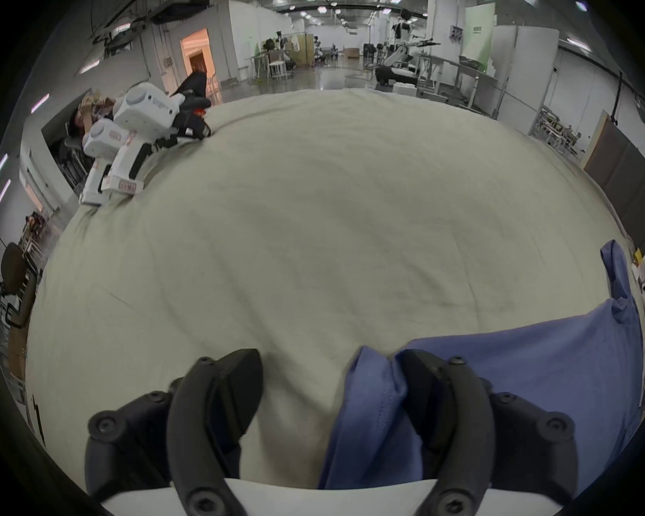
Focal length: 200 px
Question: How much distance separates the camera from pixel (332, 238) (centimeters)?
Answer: Approximately 14.6 centimeters.

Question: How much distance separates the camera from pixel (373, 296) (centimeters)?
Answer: Approximately 12.0 centimeters.

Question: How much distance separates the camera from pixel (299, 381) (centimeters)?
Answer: Approximately 9.5 centimeters.

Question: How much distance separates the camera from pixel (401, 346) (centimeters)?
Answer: Approximately 10.1 centimeters.

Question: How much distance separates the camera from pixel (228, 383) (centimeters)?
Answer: Approximately 6.9 centimeters.

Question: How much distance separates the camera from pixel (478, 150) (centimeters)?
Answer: Approximately 23.5 centimeters.

